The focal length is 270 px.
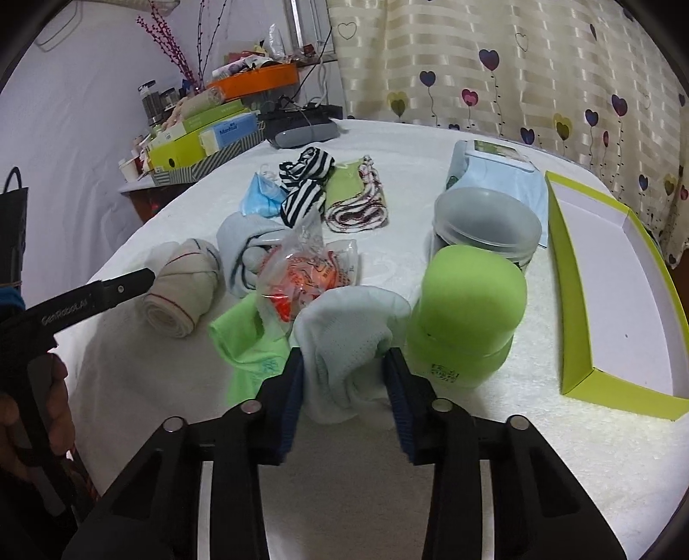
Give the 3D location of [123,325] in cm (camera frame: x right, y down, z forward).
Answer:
(-21.1, 3.6, 18.9)

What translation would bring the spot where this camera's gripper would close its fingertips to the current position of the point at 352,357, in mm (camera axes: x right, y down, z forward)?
(3, -10, -29)

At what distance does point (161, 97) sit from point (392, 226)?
48.45 inches

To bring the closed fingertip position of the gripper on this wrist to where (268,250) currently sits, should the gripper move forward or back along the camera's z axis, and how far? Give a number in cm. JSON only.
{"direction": "forward", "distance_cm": 3.8}

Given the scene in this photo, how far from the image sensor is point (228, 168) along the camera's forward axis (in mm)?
440

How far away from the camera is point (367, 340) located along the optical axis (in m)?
0.102

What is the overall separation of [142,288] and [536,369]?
279 mm

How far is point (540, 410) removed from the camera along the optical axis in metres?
0.106

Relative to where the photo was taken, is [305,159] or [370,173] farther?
[305,159]

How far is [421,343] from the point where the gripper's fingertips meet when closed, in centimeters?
3.9

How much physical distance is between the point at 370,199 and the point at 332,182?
58 millimetres

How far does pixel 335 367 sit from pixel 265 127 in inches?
20.41

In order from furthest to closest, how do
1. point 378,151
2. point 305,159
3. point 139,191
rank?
1. point 139,191
2. point 378,151
3. point 305,159

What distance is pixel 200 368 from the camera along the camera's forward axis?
0.507 ft

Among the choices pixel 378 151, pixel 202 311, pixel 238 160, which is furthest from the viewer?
pixel 238 160

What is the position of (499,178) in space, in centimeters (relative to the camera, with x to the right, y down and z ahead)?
(12.1, -8.5, 16.7)

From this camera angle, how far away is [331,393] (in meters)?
0.105

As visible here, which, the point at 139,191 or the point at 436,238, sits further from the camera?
the point at 139,191

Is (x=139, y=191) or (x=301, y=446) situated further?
(x=139, y=191)

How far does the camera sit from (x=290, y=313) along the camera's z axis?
142 mm

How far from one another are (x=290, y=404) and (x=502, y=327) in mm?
83

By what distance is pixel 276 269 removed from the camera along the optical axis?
0.141 m

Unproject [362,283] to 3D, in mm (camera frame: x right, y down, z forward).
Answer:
(14, -4, 189)

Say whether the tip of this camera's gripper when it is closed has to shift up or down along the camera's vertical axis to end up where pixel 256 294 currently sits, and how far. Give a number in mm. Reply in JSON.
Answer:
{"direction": "up", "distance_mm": 34}

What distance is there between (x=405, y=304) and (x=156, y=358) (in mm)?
182

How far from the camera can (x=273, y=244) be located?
0.548ft

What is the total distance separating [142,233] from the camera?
0.316 meters
